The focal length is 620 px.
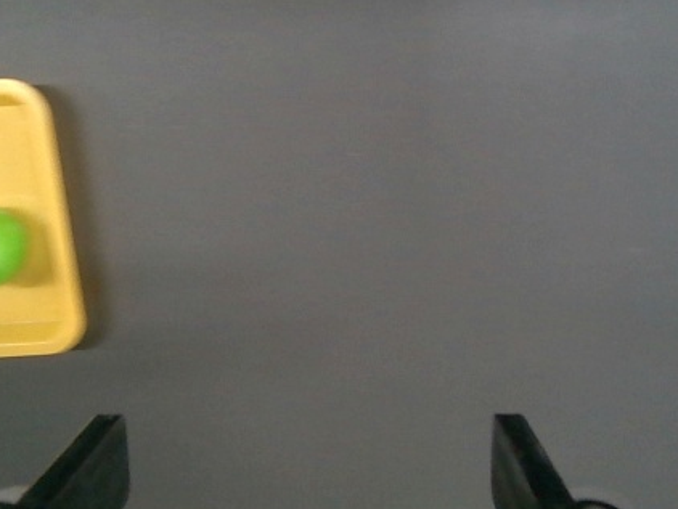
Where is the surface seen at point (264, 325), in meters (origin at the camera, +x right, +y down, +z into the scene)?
(-0.074, 0.070, 0.623)

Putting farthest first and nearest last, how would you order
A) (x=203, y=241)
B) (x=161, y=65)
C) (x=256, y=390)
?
(x=256, y=390)
(x=203, y=241)
(x=161, y=65)

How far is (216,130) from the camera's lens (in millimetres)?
572

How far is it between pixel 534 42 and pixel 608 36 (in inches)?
2.67

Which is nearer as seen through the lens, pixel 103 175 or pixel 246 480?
pixel 103 175

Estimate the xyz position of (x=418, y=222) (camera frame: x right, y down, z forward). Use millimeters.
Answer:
(76, -31, 596)

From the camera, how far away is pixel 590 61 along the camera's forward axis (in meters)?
0.558

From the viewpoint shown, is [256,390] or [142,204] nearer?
[142,204]

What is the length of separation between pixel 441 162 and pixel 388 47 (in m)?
0.117

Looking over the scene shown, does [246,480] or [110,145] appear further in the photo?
[246,480]

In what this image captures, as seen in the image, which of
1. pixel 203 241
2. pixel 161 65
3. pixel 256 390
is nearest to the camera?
pixel 161 65

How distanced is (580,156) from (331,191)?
0.237m

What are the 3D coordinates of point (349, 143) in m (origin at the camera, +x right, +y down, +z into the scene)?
(0.010, -0.104, 0.576)

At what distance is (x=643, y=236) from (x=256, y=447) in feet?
1.456

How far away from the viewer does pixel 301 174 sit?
0.583 m

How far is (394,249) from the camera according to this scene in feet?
1.981

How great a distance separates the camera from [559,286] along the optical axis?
0.615 meters

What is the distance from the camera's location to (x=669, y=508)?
68.3 cm

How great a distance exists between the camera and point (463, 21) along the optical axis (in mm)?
547

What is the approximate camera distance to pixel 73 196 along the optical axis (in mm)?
588

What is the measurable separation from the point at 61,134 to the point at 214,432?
33.4 centimetres

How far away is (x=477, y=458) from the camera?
0.665 metres

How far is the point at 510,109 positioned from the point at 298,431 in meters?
0.385
